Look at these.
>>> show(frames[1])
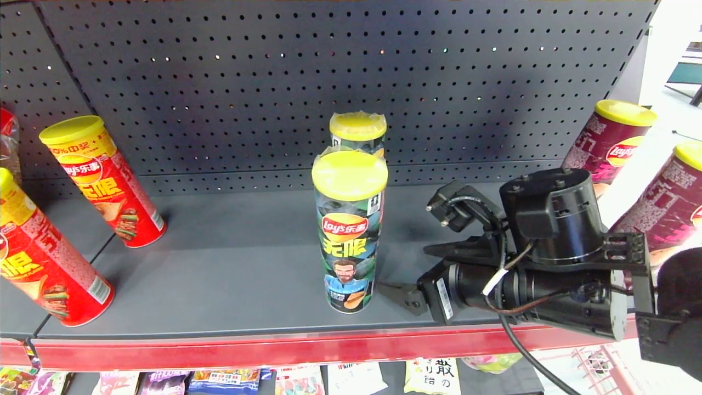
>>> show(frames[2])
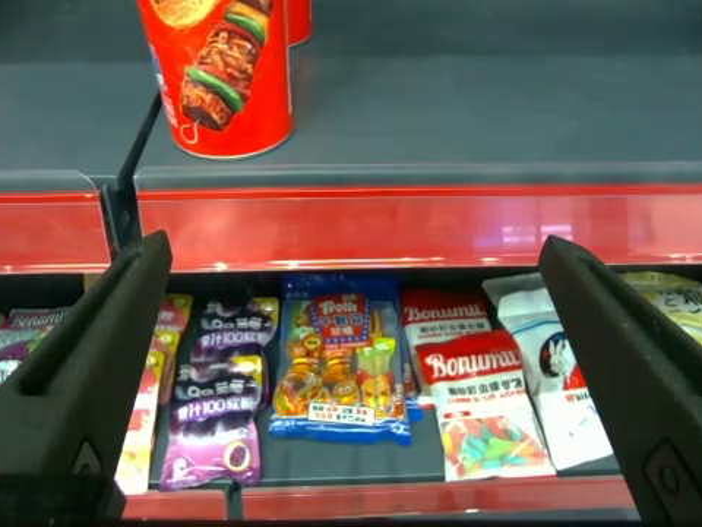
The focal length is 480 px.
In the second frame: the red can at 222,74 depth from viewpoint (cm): 21.0
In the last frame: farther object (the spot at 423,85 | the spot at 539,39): spot at 539,39
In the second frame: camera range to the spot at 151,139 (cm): 25.2
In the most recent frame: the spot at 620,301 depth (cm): 10.6
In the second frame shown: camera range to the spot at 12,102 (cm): 27.9
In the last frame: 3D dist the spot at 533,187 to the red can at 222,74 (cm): 15.3
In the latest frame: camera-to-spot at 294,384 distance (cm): 56.5
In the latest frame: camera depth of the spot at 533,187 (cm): 23.5
